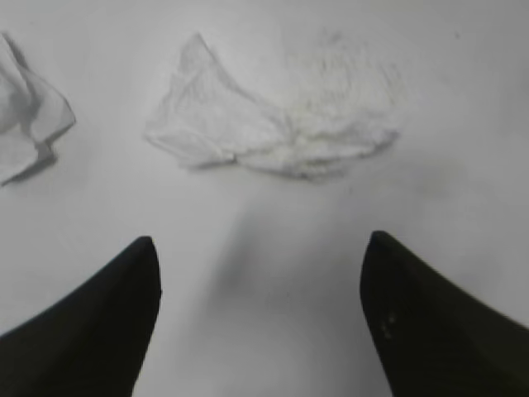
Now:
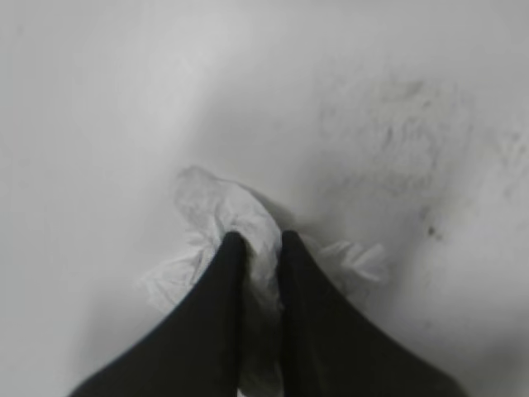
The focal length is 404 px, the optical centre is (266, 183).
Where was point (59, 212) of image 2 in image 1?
[137, 111]
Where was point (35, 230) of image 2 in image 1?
[123, 122]
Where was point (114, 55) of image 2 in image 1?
[170, 24]
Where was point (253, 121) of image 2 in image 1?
[242, 58]
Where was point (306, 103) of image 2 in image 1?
[270, 48]
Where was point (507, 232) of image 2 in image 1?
[383, 118]
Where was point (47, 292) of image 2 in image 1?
[127, 160]
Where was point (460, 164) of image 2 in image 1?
[353, 79]
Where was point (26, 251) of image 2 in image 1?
[116, 135]
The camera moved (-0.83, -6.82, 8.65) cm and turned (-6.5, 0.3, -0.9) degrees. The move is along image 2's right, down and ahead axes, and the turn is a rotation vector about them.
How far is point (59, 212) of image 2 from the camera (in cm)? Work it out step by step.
Same point in image 1: (137, 111)
Lens distortion: small
With the camera's turn undone = (137, 111) rotated by (6.5, -0.3, 0.9) degrees = (133, 60)
Parallax in y = 60 - 212 = -152 px
Pixels from centre = 60 - 183 = -123 px
Depth = (focal length × move down - pixels from centre × move ahead) / parallax = (404 × (-6.82) - (-123) × 8.65) / (-152) = (-2755.28 - (-1063.95)) / (-152) = -1691.33 / (-152) = 11.1 cm
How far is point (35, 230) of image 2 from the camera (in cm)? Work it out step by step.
Same point in image 1: (123, 122)
Lens distortion: small
With the camera's turn undone = (123, 122) rotated by (6.5, -0.3, 0.9) degrees = (118, 72)
Parallax in y = 72 - 230 = -158 px
Pixels from centre = 72 - 183 = -111 px
Depth = (focal length × move down - pixels from centre × move ahead) / parallax = (404 × (-6.82) - (-111) × 8.65) / (-158) = (-2755.28 - (-960.15)) / (-158) = -1795.13 / (-158) = 11.4 cm
